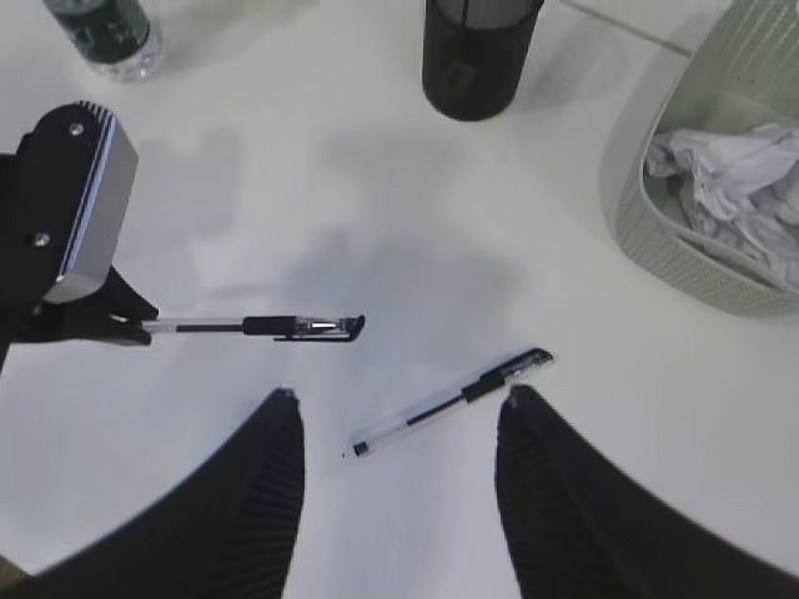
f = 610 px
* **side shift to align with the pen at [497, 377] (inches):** right 2.9
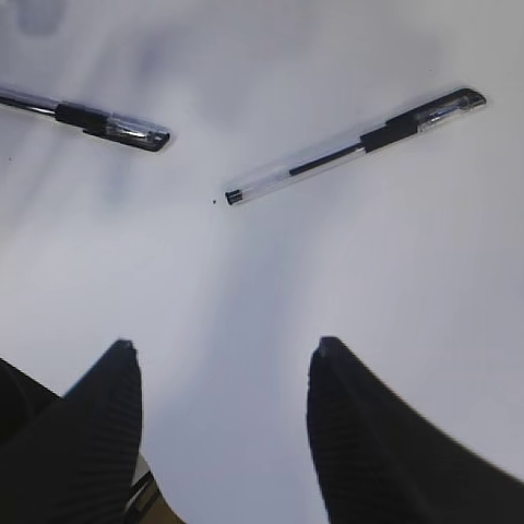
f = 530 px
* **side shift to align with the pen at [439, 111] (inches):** right 4.9
